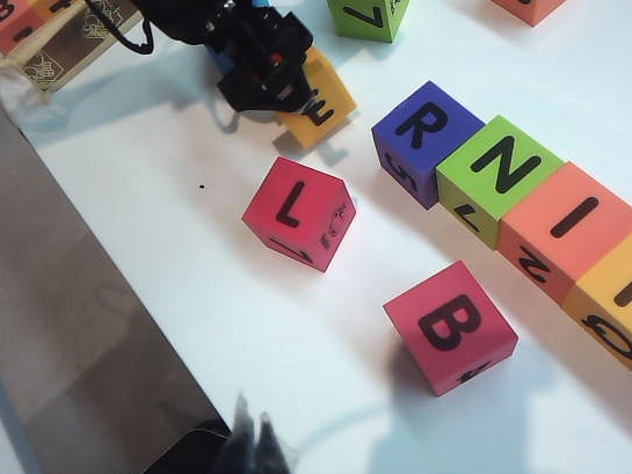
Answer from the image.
Q1. Give the depth of the spot at pixel <132, 231> relative to the camera. Use centimetres.
A1. 42.1 centimeters

Q2. Is the spot at pixel <74, 355> or is the spot at pixel <183, 456> the farther one from the camera?
A2. the spot at pixel <74, 355>

Q3. Range to the spot at pixel <513, 417>? Use centimetres.
A3. 30.5 centimeters

